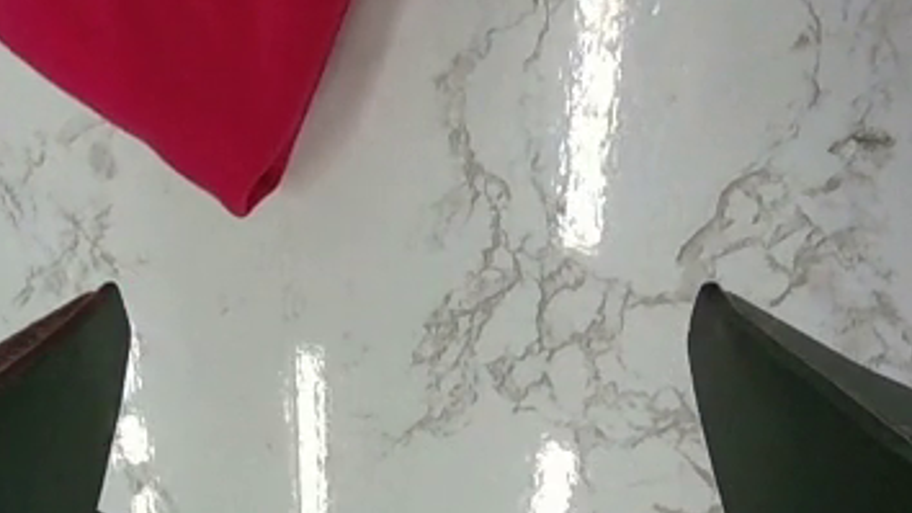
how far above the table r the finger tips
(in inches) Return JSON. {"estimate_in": 4.5}
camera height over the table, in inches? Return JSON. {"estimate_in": 8.9}
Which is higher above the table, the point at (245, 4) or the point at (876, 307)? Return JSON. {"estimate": "point at (245, 4)"}
